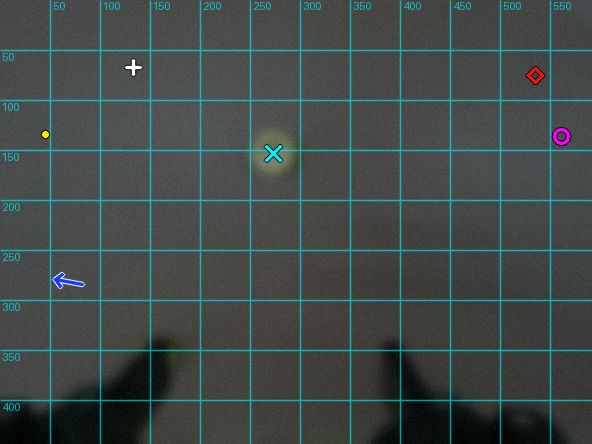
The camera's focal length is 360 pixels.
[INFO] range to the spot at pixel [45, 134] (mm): 611
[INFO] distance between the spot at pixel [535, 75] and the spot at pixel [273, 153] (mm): 457
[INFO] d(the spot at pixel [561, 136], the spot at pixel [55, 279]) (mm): 930
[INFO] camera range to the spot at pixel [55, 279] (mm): 648
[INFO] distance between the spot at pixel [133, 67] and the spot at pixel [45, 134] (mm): 192
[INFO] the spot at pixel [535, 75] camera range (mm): 594
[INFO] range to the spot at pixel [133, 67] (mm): 594
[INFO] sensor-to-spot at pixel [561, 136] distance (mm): 609
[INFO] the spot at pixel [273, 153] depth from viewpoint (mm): 557
